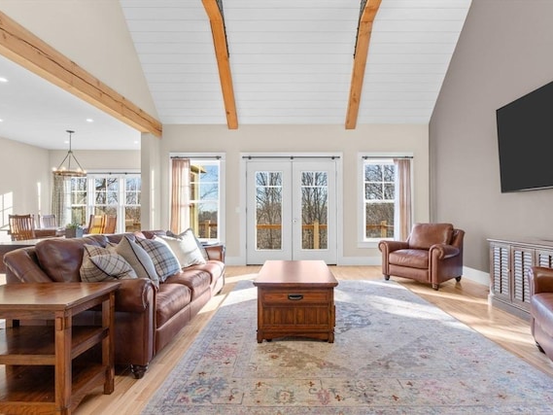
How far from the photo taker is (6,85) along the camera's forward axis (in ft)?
15.4

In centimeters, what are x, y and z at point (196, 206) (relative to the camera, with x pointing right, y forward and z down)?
(-158, 682, -2)

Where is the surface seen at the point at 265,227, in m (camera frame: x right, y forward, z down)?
(-0.21, 6.72, 0.40)

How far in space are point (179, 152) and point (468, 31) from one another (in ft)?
17.4

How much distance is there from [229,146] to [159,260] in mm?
3799

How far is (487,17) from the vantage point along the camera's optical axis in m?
4.56

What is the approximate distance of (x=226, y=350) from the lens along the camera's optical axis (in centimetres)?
264

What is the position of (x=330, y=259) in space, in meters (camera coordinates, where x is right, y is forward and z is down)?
(1.08, 6.63, 1.03)

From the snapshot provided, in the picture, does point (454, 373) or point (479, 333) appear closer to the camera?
point (454, 373)

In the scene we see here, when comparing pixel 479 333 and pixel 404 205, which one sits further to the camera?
pixel 404 205

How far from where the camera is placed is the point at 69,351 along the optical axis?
1.65 m

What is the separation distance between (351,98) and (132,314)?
5.08 metres

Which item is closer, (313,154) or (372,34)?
(372,34)

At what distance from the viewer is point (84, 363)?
2.06m

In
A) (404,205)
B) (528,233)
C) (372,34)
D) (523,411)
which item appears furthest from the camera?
(404,205)

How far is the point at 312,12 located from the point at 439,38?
6.92 feet

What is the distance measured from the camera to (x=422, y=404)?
1.86 meters

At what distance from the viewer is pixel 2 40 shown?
285cm

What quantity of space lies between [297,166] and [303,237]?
1.40 meters

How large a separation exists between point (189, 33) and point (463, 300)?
5320mm

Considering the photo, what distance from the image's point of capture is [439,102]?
19.9 ft

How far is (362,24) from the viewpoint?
474 centimetres

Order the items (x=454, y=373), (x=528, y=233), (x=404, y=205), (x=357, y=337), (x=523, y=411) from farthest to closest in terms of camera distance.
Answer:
(x=404, y=205) → (x=528, y=233) → (x=357, y=337) → (x=454, y=373) → (x=523, y=411)
